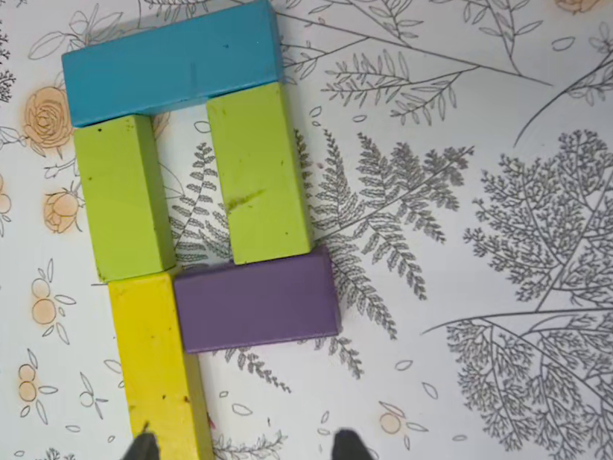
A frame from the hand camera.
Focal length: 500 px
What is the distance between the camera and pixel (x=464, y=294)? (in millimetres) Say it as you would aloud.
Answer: one hundred ninety-four millimetres
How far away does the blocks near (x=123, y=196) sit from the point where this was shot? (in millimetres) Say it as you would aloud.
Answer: one hundred ninety-three millimetres
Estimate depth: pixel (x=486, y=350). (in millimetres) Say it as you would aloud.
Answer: one hundred ninety-five millimetres
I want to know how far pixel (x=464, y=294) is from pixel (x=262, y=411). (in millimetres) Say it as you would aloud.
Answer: eighty-nine millimetres
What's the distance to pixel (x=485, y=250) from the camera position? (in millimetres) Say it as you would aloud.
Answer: one hundred ninety-one millimetres
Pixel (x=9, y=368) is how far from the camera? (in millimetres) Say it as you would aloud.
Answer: two hundred twenty-six millimetres
